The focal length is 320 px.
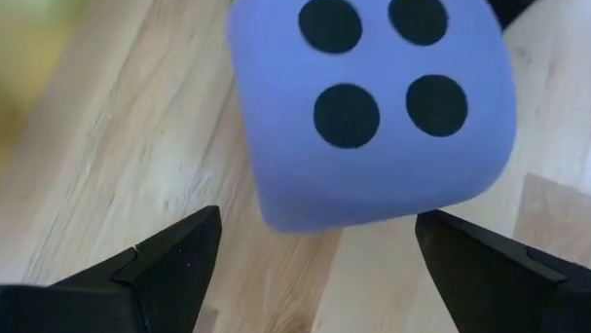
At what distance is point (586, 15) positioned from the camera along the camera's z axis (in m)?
0.189

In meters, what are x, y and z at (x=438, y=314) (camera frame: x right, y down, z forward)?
(0.071, 0.073, 0.155)

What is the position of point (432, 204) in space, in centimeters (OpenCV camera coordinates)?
(3.5, 1.0, 8.1)

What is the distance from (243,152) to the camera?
15.8cm

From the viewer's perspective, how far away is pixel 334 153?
82mm

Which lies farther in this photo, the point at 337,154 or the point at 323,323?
the point at 323,323

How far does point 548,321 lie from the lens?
0.193 feet

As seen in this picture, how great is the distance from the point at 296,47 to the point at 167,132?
99 mm

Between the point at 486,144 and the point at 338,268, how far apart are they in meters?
0.094

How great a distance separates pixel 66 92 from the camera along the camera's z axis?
15.3 centimetres

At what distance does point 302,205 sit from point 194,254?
0.031 metres

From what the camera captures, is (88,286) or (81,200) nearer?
(88,286)

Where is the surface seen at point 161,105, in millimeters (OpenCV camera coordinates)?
(-67, -30, 157)

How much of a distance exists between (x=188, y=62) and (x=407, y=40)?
116 mm

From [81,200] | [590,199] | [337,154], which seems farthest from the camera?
[590,199]

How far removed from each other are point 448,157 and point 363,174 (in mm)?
23

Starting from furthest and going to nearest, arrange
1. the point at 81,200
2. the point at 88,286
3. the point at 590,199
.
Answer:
1. the point at 590,199
2. the point at 81,200
3. the point at 88,286

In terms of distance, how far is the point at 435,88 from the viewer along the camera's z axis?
0.276ft

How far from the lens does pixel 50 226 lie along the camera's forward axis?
144mm

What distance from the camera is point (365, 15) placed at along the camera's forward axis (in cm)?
8.6

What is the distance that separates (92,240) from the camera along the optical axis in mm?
145

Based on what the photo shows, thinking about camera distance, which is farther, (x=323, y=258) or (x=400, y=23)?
(x=323, y=258)

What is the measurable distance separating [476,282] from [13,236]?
0.608 ft
